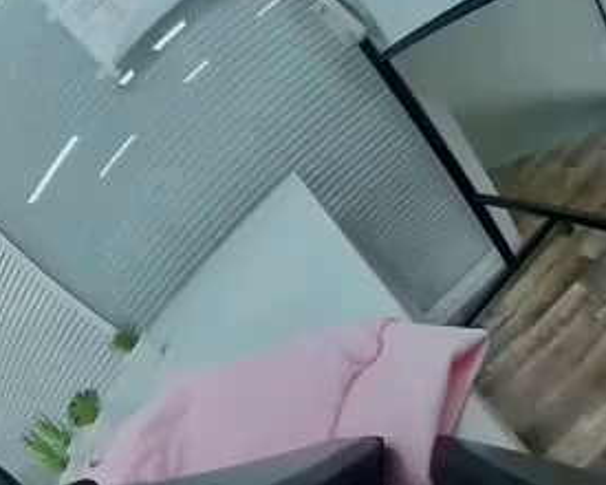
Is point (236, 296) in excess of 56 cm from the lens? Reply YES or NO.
NO
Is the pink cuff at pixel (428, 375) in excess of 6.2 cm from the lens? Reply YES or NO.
YES
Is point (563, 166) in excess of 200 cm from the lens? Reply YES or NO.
NO
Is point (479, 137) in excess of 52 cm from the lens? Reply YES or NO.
YES
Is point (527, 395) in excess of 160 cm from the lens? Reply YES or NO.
NO
